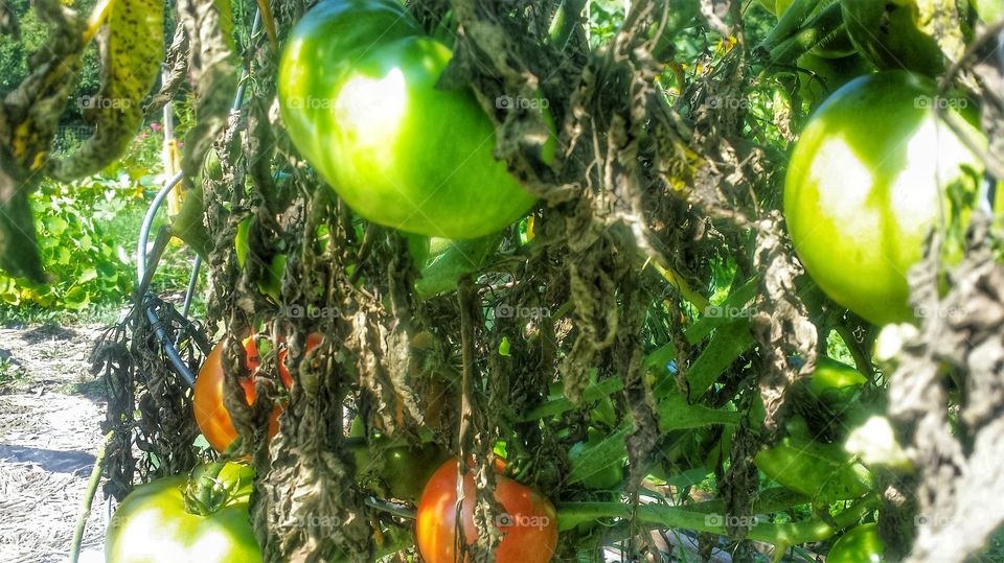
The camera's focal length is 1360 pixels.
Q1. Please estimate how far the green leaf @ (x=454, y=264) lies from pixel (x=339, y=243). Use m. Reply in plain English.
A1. From the green leaf @ (x=454, y=264) to pixel (x=339, y=243) it is 0.055 m.

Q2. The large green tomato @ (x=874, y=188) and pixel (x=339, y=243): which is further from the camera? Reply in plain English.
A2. In this photo, of the large green tomato @ (x=874, y=188) and pixel (x=339, y=243), the more distant one is pixel (x=339, y=243).

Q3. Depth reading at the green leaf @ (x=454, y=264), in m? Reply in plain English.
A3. The range from the camera to the green leaf @ (x=454, y=264) is 0.519 m.

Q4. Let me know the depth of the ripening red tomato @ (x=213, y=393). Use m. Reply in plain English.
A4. In this image, the depth of the ripening red tomato @ (x=213, y=393) is roughly 0.635 m.

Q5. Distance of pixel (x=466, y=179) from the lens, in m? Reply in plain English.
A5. The distance from the camera to pixel (x=466, y=179) is 0.434 m.

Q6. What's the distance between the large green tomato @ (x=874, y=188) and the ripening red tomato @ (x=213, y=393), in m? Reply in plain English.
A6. Taking depth into account, the large green tomato @ (x=874, y=188) and the ripening red tomato @ (x=213, y=393) are 0.339 m apart.

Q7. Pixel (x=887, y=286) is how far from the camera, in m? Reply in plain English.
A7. From the viewpoint of this photo, pixel (x=887, y=286) is 0.419 m away.

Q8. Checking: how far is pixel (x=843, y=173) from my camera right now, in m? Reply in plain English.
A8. The camera sees pixel (x=843, y=173) at a depth of 0.427 m.

